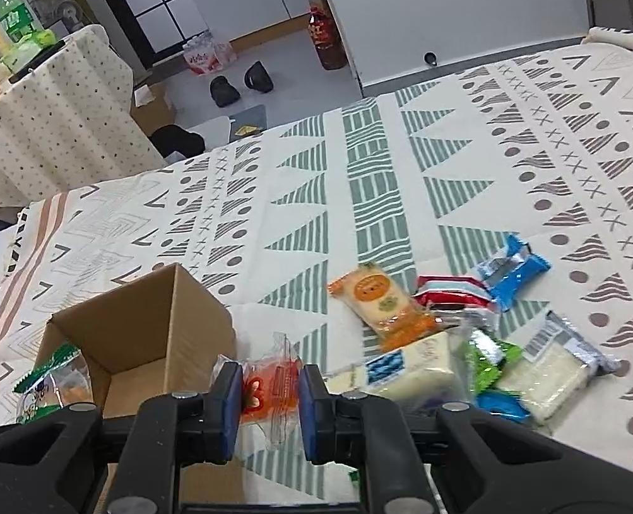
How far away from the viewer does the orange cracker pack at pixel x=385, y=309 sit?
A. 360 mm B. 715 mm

A

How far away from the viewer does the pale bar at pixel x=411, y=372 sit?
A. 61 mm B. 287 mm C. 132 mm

B

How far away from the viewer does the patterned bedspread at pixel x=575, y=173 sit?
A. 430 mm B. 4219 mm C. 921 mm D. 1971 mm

A

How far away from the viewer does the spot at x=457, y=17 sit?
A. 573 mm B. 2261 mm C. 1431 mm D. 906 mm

C

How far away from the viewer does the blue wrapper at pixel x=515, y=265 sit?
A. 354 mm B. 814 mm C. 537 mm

A

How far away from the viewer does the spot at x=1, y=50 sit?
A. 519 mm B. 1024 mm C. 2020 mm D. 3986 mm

B

